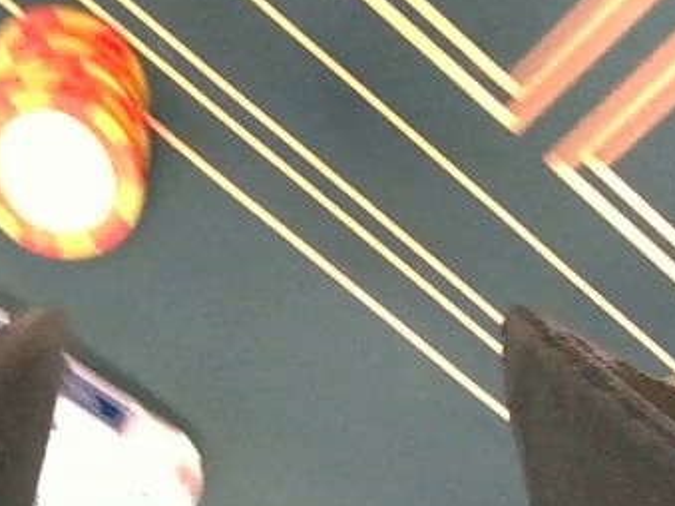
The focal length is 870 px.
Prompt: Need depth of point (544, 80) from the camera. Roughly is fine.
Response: approx. 8 in

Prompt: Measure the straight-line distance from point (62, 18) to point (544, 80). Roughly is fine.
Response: approx. 4 in

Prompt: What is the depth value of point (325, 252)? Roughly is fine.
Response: approx. 9 in

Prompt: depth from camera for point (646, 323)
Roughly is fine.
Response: approx. 9 in

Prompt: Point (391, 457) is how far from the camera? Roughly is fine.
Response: approx. 10 in

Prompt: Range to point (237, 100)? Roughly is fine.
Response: approx. 8 in

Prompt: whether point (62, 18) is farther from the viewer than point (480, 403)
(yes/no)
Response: no

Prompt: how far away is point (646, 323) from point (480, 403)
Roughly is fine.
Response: approx. 2 in

